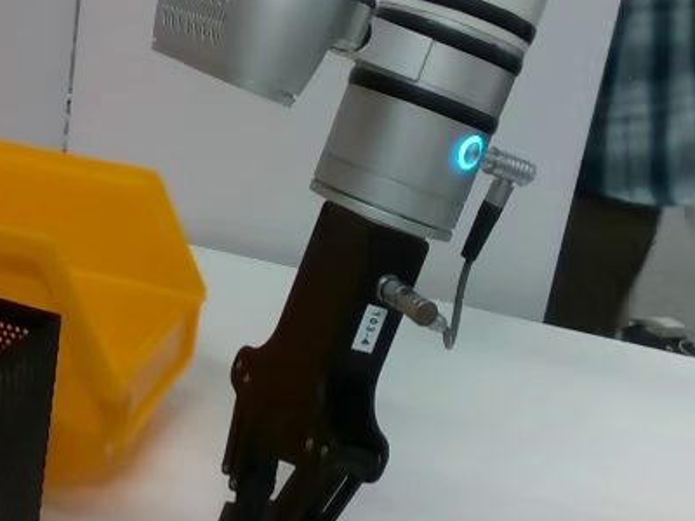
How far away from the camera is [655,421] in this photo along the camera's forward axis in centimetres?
65.3

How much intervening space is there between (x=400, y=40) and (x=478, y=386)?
345mm

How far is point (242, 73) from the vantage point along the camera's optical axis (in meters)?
0.330

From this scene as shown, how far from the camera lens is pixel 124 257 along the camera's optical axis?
0.550 meters

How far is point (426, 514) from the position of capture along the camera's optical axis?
500 millimetres

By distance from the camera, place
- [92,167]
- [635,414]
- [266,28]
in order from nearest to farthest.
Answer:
[266,28] → [92,167] → [635,414]

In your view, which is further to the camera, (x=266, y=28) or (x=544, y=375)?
(x=544, y=375)

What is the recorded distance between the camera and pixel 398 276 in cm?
36.9

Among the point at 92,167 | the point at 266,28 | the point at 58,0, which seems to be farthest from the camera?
the point at 58,0

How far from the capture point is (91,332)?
1.378 ft

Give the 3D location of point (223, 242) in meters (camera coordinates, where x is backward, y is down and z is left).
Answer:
(-0.849, -0.015, 0.100)

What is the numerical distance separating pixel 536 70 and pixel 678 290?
6.293ft

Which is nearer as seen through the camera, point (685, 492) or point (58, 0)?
point (685, 492)

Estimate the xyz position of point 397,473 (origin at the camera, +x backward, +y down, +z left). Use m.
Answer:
(-0.534, 0.107, -0.025)

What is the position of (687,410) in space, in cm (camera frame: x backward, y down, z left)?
(-67.9, 9.4, -21.1)

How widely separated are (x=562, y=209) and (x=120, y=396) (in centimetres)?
46.8

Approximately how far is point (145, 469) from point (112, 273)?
0.370ft

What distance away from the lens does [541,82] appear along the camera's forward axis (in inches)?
31.02

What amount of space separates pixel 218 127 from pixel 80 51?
0.403 feet

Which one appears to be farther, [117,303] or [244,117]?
[244,117]

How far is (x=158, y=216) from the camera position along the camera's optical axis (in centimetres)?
54.2

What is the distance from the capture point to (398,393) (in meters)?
0.627

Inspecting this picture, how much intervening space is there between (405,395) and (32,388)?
0.308m
